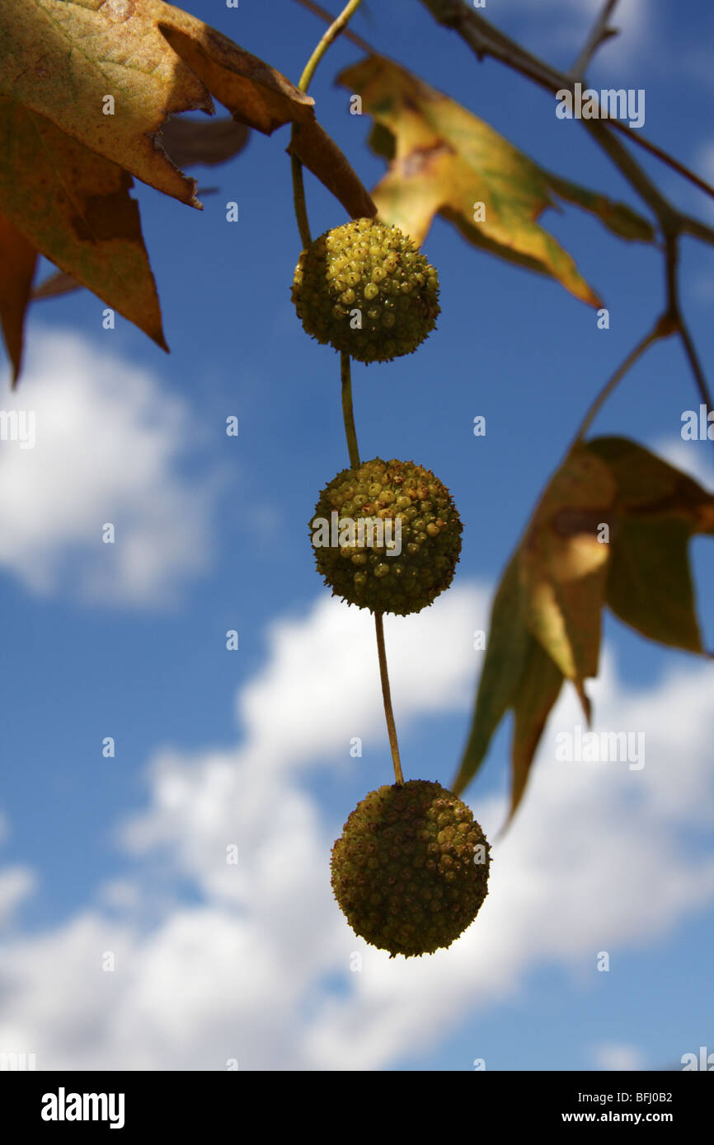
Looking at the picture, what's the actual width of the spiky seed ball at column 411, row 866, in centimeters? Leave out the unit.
2.5
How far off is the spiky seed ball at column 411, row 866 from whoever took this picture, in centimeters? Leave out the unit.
28.5
